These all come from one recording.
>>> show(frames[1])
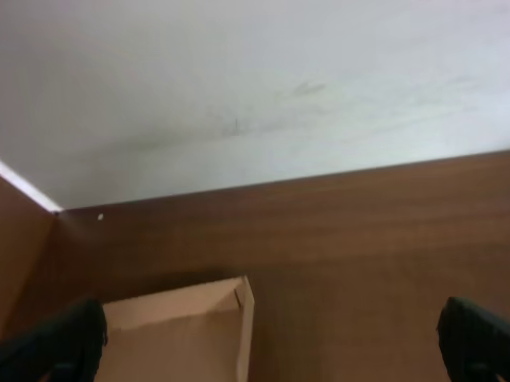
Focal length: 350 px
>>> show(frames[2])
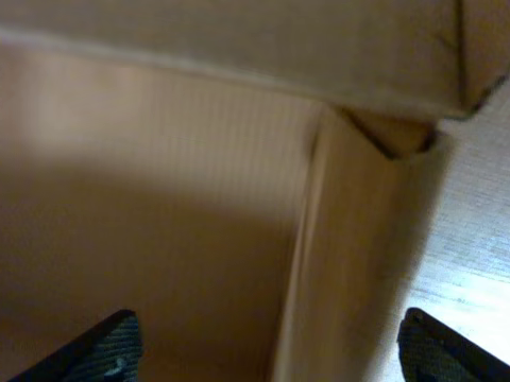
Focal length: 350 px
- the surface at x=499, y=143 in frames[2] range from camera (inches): 5
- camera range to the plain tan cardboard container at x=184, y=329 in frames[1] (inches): 18
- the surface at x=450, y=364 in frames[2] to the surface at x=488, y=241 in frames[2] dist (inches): 4
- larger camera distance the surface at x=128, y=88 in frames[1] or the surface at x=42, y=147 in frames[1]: surface at x=42, y=147 in frames[1]
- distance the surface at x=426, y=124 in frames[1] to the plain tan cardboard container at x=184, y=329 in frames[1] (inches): 17
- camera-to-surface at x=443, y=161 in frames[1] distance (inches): 20
